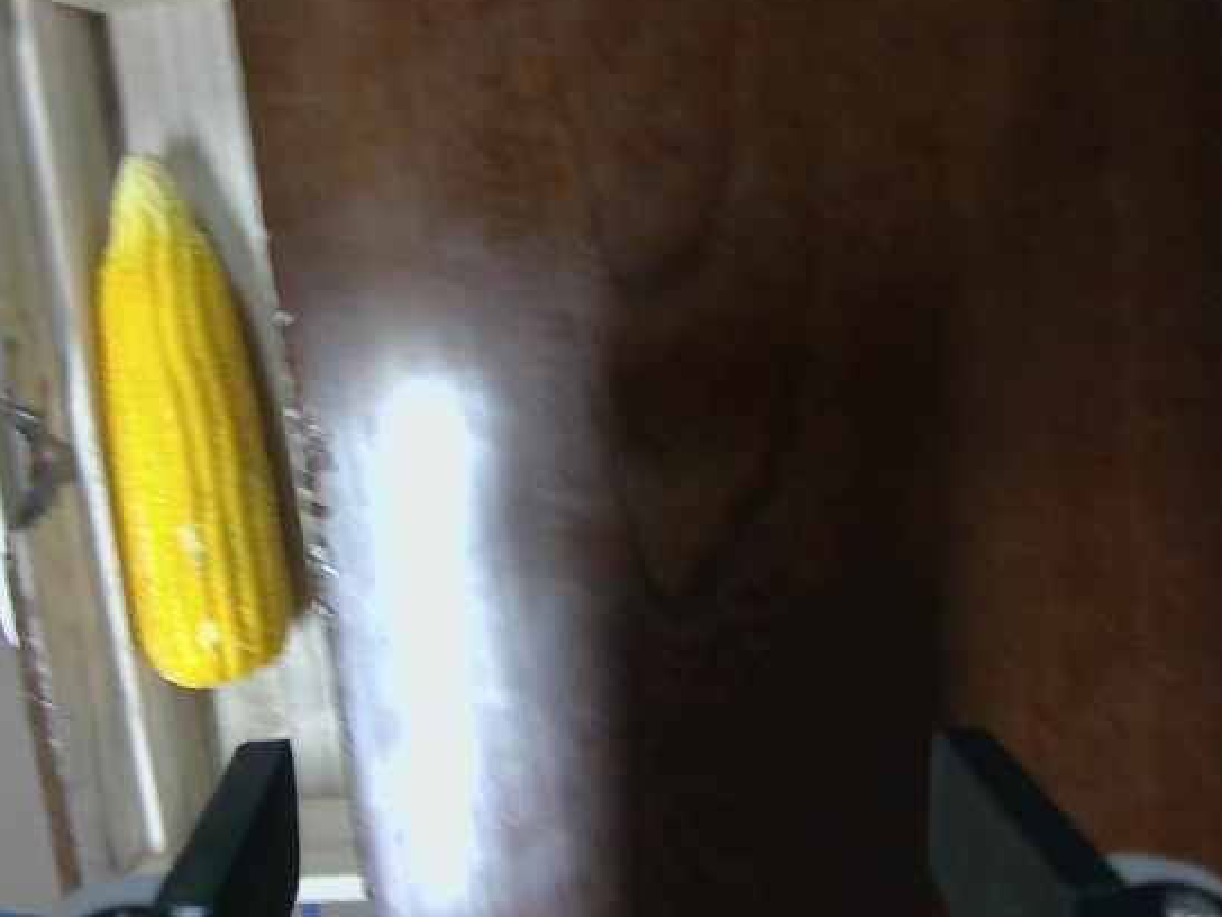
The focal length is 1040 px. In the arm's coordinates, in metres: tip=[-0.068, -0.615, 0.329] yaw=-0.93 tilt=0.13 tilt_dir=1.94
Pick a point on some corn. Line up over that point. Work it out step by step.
Corn: pixel (192, 482)
Going straight down, the gripper lands at: (633, 560)
Gap right in the image ≈ -0.146 m
Gap up in the image ≈ 0.014 m
Image right, in the arm's axes = (cos(yaw), sin(yaw)) = (cos(-0.93), sin(-0.93)) = (0.598, -0.802)
Image up, in the arm's axes = (-sin(yaw), cos(yaw)) = (0.802, 0.598)
Move = gap right × image right + gap up × image up = -0.146 × (0.598, -0.802) + 0.014 × (0.802, 0.598) = (-0.076, 0.125) m
New position = tip + move = (-0.068, -0.615) + (-0.076, 0.125) = (-0.144, -0.490) m
Length of the move = √((-0.076)² + 0.125²) = 0.146 m
Lined up before moving (within 0.02 m)? 0.146 ≥ 0.02, so no
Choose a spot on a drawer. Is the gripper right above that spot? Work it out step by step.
Drawer: pixel (77, 52)
Going straight down, the gripper lands at: (633, 560)
Gap right in the image ≈ -0.193 m
Gap up in the image ≈ 0.159 m
Image right, in the arm's axes = (cos(yaw), sin(yaw)) = (cos(-0.93), sin(-0.93)) = (0.598, -0.802)
Image up, in the arm's axes = (-sin(yaw), cos(yaw)) = (0.802, 0.598)
Move = gap right × image right + gap up × image up = -0.193 × (0.598, -0.802) + 0.159 × (0.802, 0.598) = (0.012, 0.250) m
New position = tip + move = (-0.068, -0.615) + (0.012, 0.250) = (-0.056, -0.365) m
Length of the move = √(0.012² + 0.250²) = 0.250 m
Lined up (within 0.02 m)? 0.250 ≥ 0.02, so no
